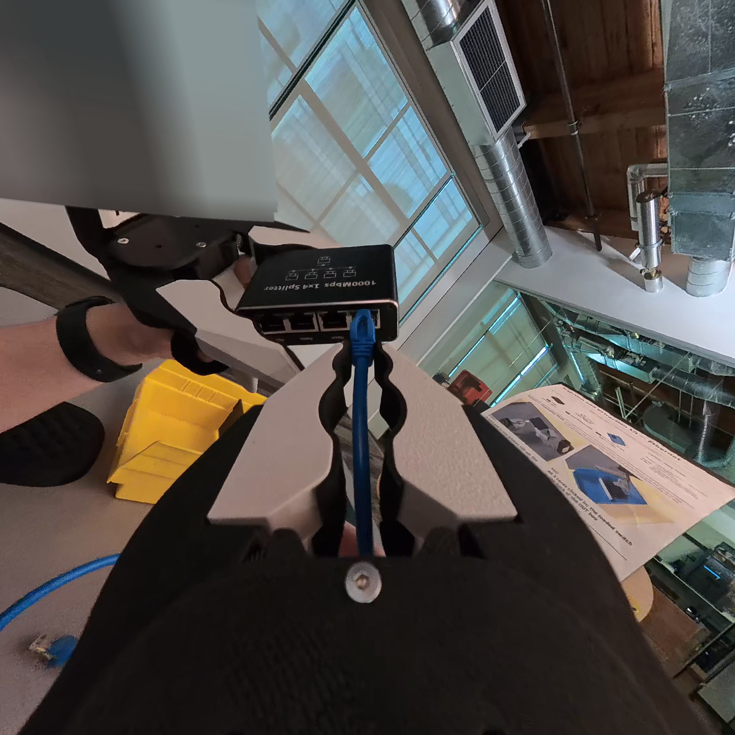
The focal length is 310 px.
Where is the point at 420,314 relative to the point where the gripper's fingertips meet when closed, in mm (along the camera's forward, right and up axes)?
(3672, 660, 651)

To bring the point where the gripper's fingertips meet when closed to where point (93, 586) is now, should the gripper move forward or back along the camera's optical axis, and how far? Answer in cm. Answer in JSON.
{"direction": "forward", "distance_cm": 13.2}

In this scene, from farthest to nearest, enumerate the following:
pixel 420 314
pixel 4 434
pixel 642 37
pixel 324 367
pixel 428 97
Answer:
pixel 420 314 > pixel 428 97 > pixel 642 37 > pixel 4 434 > pixel 324 367

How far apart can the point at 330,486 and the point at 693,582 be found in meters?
7.156

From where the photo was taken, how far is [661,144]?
2.296 meters

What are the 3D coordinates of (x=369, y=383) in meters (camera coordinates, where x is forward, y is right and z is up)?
(3.943, 0.027, -0.208)

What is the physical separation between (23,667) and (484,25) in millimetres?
2938

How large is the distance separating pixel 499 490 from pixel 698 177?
8.304ft

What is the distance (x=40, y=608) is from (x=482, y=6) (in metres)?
2.900

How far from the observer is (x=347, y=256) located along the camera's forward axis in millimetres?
183

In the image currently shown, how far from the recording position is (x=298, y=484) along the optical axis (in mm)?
71

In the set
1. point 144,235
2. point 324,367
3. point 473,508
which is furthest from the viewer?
point 144,235

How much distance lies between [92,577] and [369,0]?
11.349 feet

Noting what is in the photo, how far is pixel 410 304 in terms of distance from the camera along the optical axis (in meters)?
3.804

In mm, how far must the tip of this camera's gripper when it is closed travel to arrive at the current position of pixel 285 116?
3042

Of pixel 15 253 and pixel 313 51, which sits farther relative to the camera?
pixel 313 51

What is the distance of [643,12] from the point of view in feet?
5.881

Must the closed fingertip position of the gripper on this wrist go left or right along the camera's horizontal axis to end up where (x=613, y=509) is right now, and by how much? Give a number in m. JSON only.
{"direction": "right", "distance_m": 0.326}

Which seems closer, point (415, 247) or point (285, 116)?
point (285, 116)

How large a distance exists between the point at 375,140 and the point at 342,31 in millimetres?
714

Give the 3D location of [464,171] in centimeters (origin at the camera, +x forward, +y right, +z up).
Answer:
(316.7, 99.7, 201.1)

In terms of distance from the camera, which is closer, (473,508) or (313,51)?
(473,508)

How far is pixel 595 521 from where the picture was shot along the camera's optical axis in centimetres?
40.2

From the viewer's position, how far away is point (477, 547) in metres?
0.059

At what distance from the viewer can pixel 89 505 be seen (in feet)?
1.110

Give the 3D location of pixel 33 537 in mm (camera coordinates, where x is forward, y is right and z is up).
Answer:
(284, -307, -157)

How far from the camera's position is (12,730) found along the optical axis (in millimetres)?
200
